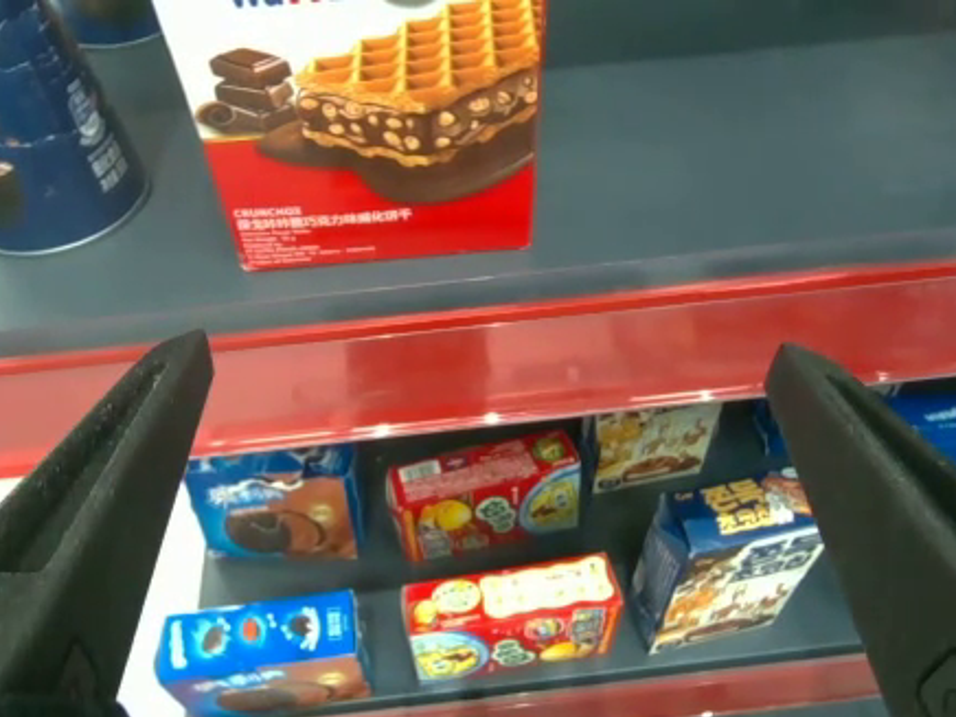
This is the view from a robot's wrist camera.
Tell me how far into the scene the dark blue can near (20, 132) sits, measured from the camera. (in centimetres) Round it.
22 centimetres

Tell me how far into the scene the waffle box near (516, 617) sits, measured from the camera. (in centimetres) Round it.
48 centimetres

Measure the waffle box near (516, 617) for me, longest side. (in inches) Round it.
6 inches

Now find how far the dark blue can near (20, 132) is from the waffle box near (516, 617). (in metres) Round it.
0.39 metres

